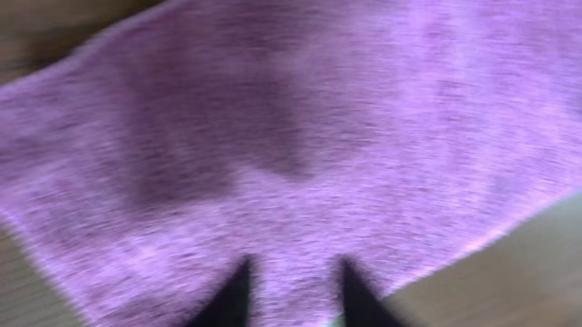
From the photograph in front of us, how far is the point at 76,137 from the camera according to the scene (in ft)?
0.346

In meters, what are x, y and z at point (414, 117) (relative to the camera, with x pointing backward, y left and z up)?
(-0.138, -0.056, 0.022)

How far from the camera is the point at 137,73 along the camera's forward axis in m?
0.106

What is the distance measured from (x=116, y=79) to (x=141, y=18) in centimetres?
2.3

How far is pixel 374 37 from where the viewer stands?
0.124m

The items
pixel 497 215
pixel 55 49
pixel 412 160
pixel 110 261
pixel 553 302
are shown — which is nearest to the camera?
pixel 55 49

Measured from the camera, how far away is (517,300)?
190 millimetres

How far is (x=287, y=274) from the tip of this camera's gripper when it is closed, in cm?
4.9

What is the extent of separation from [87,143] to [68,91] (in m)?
0.019

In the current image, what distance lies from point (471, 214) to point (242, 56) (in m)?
0.144

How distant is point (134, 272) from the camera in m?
0.124

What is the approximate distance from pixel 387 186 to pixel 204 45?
0.330ft

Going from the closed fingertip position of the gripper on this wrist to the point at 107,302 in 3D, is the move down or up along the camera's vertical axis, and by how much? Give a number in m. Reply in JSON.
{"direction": "down", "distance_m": 0.026}

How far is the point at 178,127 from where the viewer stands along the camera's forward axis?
0.114 metres

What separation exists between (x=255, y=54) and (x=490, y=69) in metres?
0.115

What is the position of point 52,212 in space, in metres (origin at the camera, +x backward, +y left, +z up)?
(-0.109, 0.090, -0.018)

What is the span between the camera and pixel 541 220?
0.583 feet

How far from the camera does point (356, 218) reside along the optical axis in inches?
5.57

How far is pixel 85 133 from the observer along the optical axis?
106mm

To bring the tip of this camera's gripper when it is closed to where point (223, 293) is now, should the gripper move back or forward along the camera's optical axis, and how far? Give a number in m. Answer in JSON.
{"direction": "back", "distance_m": 0.028}

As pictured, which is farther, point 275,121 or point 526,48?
point 526,48

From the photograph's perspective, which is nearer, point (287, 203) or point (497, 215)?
point (287, 203)

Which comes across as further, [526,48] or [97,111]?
[526,48]

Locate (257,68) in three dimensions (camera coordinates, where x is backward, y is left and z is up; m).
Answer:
(-0.115, 0.014, 0.037)

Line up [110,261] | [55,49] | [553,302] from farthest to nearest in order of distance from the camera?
[553,302], [110,261], [55,49]

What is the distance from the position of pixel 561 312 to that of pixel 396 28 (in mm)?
230

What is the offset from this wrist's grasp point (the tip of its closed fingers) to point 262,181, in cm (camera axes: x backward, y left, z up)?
(-3.1, 1.2, 2.6)
